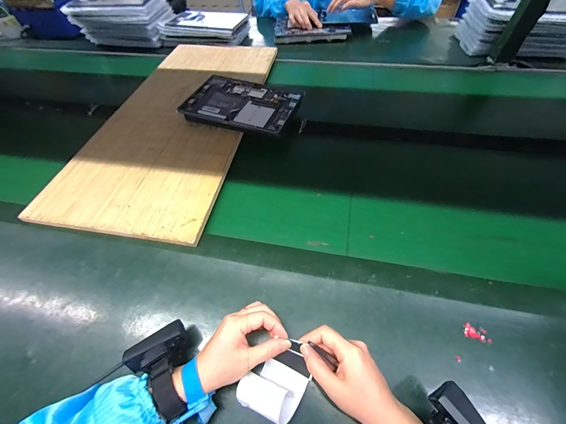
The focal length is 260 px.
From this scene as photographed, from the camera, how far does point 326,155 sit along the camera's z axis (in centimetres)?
63.5

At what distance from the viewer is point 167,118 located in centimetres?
62.4

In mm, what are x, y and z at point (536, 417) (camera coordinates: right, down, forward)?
(288, 233, 303)

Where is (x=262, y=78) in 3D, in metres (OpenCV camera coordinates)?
(-0.058, -0.377, 0.715)

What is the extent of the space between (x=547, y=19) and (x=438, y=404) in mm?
941

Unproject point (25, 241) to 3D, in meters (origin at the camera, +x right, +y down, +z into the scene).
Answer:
(-0.465, 0.053, 0.464)

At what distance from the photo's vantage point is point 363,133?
0.60 m

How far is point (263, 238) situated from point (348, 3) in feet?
2.69

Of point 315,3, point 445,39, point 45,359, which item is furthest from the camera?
point 315,3

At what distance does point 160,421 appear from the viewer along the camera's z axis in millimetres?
276

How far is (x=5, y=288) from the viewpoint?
0.42 meters

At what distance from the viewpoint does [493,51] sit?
2.291 ft

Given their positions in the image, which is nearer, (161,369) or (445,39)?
(161,369)

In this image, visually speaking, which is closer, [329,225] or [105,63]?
[329,225]

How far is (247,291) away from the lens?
393 millimetres

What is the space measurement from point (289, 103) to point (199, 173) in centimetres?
26.4

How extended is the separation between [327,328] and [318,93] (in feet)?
2.46

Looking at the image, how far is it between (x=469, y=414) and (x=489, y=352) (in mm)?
114

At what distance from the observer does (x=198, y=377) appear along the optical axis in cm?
29.1

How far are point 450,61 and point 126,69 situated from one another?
111.9cm

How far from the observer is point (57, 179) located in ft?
1.71

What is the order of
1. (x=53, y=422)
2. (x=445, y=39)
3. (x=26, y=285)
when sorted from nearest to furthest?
(x=53, y=422)
(x=26, y=285)
(x=445, y=39)

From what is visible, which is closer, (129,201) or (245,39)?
(129,201)
